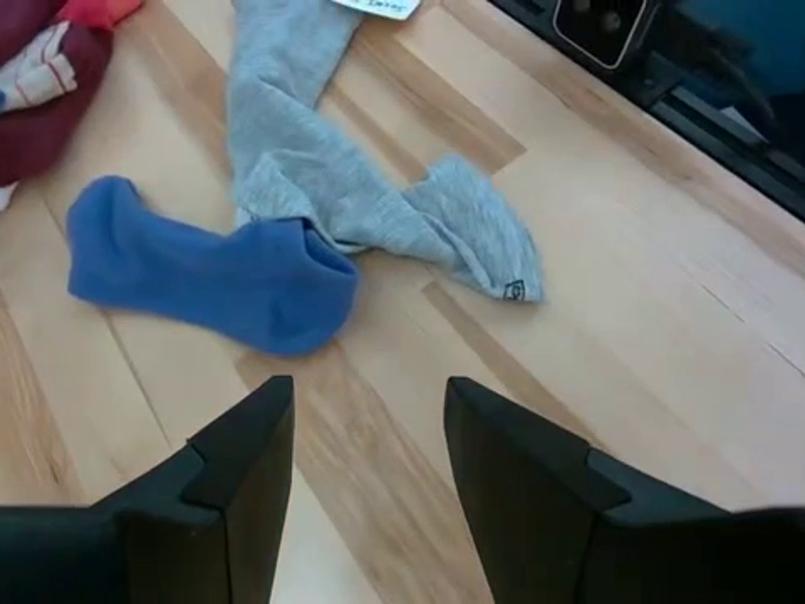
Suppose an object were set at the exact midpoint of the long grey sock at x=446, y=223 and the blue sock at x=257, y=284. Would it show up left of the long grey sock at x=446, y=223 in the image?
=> yes
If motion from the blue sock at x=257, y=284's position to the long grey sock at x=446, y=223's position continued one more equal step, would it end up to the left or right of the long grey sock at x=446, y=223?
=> right
